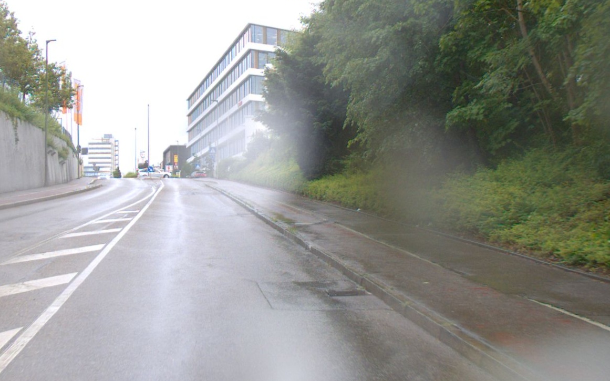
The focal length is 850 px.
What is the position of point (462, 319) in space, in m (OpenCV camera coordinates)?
(1.43, 1.12, 7.93)

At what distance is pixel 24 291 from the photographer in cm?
983

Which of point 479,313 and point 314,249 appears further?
point 314,249

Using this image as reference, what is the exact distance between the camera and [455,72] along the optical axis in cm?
2235

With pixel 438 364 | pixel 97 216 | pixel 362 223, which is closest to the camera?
pixel 438 364

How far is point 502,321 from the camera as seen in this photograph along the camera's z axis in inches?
311

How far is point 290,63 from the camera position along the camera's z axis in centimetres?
3838

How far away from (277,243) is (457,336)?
933cm

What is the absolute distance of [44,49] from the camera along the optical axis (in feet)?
173

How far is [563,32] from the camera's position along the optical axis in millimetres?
15461

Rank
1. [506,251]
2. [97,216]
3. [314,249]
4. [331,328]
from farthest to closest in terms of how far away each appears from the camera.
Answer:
[97,216] > [314,249] > [506,251] > [331,328]

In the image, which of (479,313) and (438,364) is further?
(479,313)

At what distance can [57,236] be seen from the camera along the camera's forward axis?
679 inches

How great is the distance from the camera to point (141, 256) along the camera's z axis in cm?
1420

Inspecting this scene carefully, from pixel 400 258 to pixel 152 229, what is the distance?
27.0ft

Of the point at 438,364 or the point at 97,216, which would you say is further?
the point at 97,216

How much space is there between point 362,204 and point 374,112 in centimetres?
376

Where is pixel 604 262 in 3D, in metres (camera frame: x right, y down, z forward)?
(3.89, 0.89, 11.46)

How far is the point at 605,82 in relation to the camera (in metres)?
10.4

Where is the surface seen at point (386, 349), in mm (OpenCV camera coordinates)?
(690, 1288, 7357)

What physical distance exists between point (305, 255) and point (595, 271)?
5.19 m

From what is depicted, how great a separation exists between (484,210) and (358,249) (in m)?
2.81

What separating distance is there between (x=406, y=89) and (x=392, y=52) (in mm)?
2665
